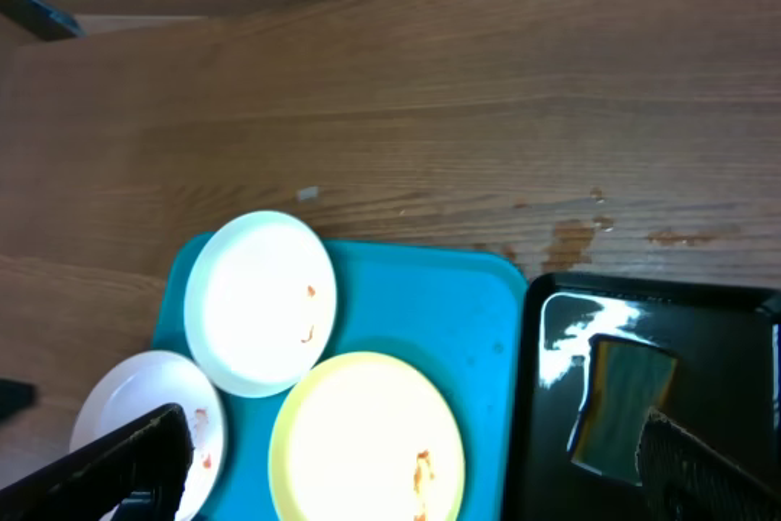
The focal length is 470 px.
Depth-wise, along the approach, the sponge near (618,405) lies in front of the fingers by 193 millimeters.
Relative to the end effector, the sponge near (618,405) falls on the right.
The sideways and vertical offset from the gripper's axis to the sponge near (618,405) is 148 millimeters right and 166 millimeters down.
